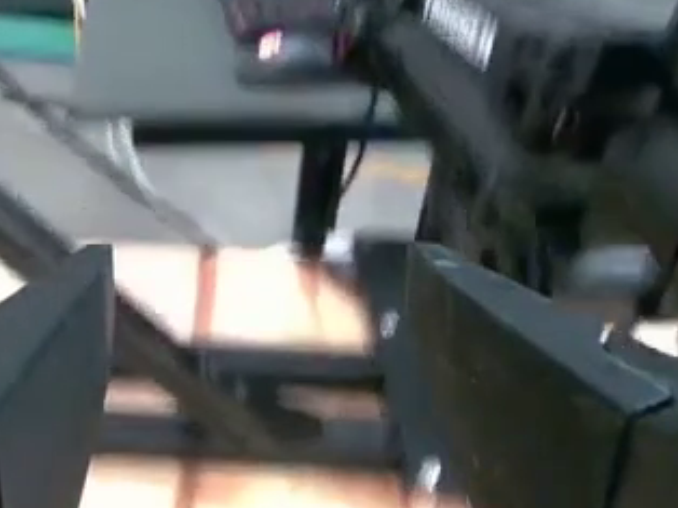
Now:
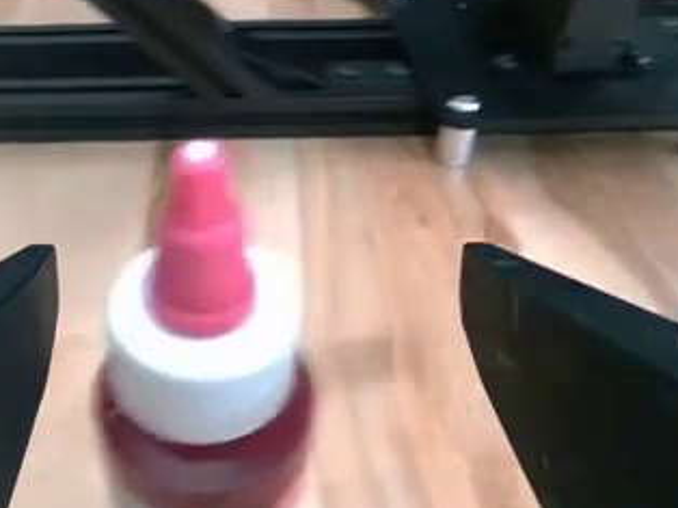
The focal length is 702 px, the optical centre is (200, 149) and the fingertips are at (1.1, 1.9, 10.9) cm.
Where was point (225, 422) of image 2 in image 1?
out of view
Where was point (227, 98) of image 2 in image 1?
[234, 445]
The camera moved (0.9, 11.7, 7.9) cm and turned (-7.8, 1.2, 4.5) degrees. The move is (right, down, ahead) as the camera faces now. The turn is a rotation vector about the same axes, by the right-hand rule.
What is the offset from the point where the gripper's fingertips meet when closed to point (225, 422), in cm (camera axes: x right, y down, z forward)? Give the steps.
Match in image 1: out of view, so can't triangulate
Depth: about 9.2 cm
Right of the camera = (x - centre x) * depth / focal length = (225 - 200) * 9.2 / 702 = 0.3 cm
Down from the camera = (y - centre y) * depth / focal length = (422 - 149) * 9.2 / 702 = 3.6 cm
From the fingertips = (right, down, depth) - fingertips = (0.3, 3.6, 9.2) - (1.1, 1.9, 10.9) = (-0.8, 1.7, -1.7) cm
Between the fingers? maybe
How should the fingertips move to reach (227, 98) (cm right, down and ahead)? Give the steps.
Match in image 1: (234, 445)
Lens distortion: small
Without the rotation = (234, 445) rotated by (7.8, -1.2, -4.5) degrees = (236, 335)
Parallax in y = 335 - 98 = 237 px
Pixels from centre = 335 - 149 = 186 px
Depth = (focal length * move down - pixels from centre * move ahead) / parallax = (702 * 11.7 - 186 * 7.9) / 237 = (8213.4 - 1469.4) / 237 = 6744 / 237 = 28.5 cm
Right of the camera = (x - centre x) * depth / focal length = (227 - 200) * 28.5 / 702 = 1.1 cm
Down from the camera = (y - centre y) * depth / focal length = (98 - 149) * 28.5 / 702 = -2.1 cm
From the fingertips = (right, down, depth) - fingertips = (1.1, -2.1, 28.5) - (1.1, 1.9, 10.9) = (0.0, -4.0, 17.6) cm
Between the fingers? no
